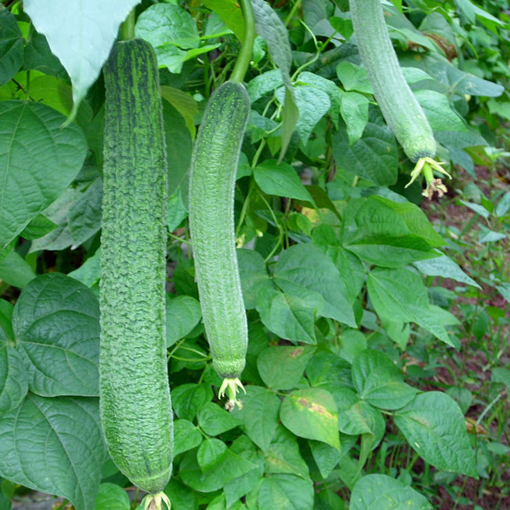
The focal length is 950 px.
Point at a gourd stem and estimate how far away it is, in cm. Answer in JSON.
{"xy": [128, 27], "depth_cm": 76.2}
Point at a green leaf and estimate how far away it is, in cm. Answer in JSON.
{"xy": [58, 336], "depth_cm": 96.3}
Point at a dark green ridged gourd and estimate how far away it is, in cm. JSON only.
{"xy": [135, 271], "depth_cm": 73.6}
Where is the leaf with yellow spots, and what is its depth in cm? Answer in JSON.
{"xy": [312, 416], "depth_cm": 113.9}
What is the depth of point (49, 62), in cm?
89.4
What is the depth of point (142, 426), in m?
0.720
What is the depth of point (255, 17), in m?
0.785
